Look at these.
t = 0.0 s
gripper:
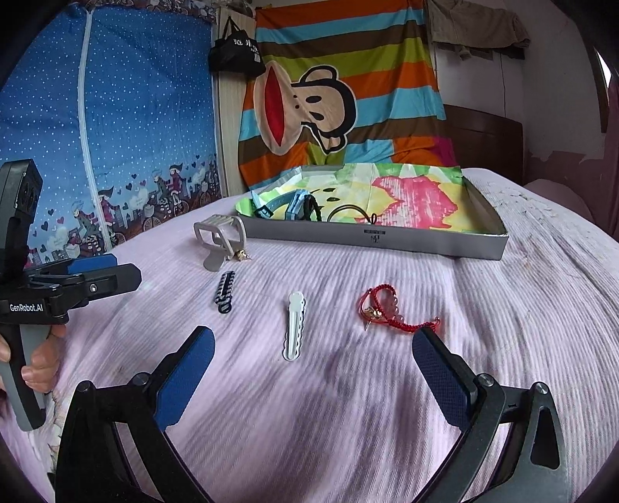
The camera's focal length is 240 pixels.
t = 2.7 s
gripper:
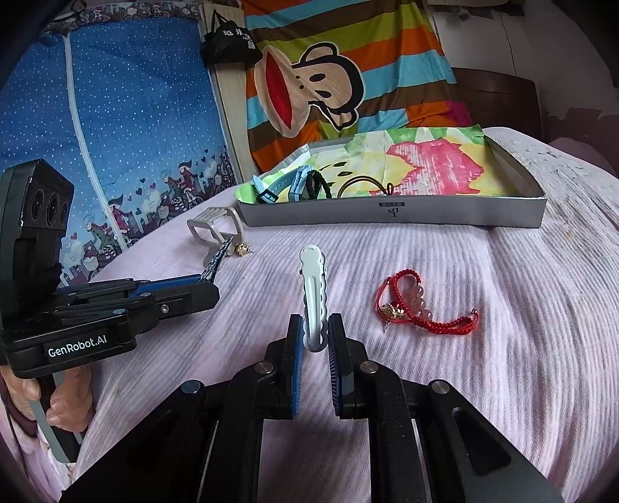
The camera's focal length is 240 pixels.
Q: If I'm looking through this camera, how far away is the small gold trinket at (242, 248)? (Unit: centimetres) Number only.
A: 22.3
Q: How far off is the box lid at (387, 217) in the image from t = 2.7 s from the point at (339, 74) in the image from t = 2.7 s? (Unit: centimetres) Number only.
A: 144.7
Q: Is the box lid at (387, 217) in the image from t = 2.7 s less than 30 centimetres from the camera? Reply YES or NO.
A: YES
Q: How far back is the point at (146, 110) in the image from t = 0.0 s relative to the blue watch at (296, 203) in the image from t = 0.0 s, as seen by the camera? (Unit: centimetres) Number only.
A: 36.4
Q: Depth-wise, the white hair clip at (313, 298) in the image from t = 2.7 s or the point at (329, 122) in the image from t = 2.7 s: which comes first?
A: white hair clip at (313, 298) in the image from t = 2.7 s
